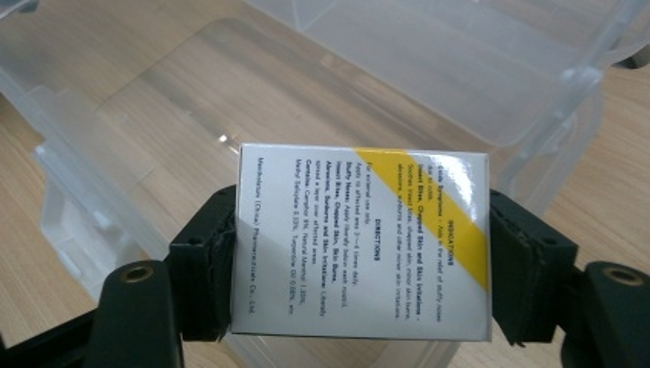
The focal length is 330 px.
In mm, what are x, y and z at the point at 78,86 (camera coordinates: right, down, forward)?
(-226, -89, 304)

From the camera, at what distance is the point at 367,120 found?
0.882ft

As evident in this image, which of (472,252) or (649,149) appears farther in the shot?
(649,149)

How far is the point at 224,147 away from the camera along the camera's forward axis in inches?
10.44

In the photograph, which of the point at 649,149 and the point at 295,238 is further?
the point at 649,149

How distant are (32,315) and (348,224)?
25.2 centimetres

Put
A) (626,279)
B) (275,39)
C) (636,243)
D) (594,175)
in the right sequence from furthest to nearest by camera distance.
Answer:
(275,39) > (594,175) > (636,243) > (626,279)

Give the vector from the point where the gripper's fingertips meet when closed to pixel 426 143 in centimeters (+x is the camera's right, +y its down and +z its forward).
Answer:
(7.0, -3.7, 14.3)

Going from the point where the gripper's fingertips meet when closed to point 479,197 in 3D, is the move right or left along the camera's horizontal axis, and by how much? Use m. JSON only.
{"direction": "right", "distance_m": 0.029}

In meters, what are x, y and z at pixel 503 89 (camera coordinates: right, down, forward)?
(0.148, -0.078, 0.274)

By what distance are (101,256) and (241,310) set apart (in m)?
0.125

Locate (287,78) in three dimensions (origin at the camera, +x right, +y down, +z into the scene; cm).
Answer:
(-3.3, -9.2, 29.3)

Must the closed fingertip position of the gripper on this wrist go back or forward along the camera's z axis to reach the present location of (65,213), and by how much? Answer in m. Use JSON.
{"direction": "forward", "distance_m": 0.063}

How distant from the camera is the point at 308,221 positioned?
0.080 meters

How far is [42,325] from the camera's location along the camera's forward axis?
0.214 metres

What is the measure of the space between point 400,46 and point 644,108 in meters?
0.196

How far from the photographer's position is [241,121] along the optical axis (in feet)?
0.904

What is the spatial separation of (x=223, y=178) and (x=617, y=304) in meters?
0.236

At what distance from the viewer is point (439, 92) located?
0.277 m

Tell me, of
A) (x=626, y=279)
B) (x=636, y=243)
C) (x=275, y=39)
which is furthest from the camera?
(x=275, y=39)

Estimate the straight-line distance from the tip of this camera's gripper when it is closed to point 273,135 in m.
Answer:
0.169

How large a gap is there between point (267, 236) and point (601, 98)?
1.018 ft

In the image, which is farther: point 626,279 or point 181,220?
point 181,220

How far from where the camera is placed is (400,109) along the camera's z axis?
271 mm

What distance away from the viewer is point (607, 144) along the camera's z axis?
0.809 ft

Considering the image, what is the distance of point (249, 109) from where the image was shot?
281 mm
